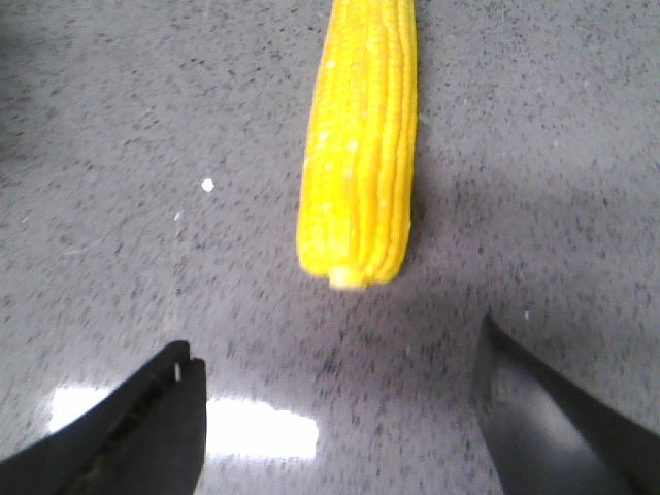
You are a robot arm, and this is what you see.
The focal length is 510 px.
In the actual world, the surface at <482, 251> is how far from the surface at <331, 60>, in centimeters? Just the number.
12.0

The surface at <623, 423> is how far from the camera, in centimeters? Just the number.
7.6

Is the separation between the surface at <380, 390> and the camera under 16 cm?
Nope.

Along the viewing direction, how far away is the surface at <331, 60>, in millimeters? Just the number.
239

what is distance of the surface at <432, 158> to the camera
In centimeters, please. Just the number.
26.8

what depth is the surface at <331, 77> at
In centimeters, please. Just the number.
23.5

